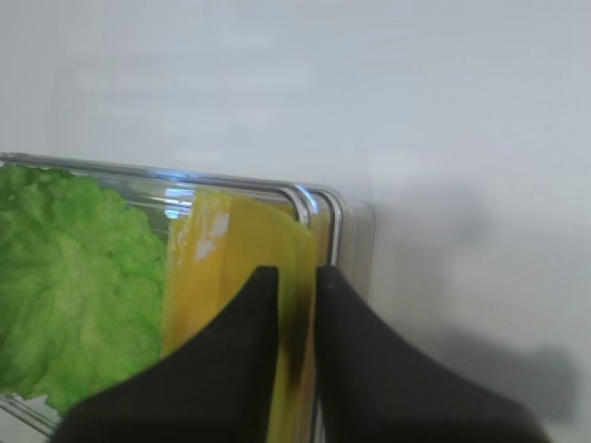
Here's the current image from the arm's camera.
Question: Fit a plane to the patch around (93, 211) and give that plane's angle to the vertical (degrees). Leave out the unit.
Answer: 83

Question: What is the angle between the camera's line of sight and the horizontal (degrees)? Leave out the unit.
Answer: 61

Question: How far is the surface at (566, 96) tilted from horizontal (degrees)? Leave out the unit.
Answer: 0

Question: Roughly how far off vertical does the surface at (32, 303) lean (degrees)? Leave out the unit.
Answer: 47

